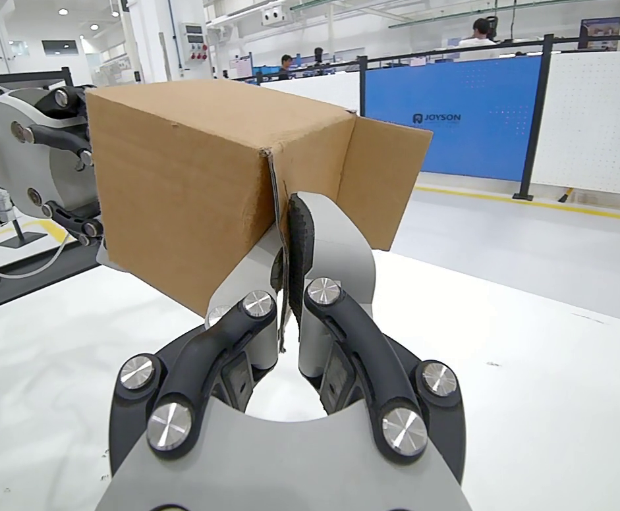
So is the spot at pixel (x=546, y=203) further from the camera than 3 metres, would you say? (Y/N) Answer: N
So is the spot at pixel (x=333, y=47) further from the camera than 3 metres, would you say? (Y/N) Answer: Y
So is the spot at pixel (x=492, y=452) further from the camera than 0.2 metres, would you say? (Y/N) Answer: Y
So is the spot at pixel (x=574, y=417) further from the camera than 0.6 metres, would you say? (Y/N) Answer: N
So is the spot at pixel (x=454, y=181) further from the camera than 4 metres, would you say? (Y/N) Answer: N
So is the spot at pixel (x=568, y=51) further from the camera than 1 metre, would you say? (Y/N) Answer: Y
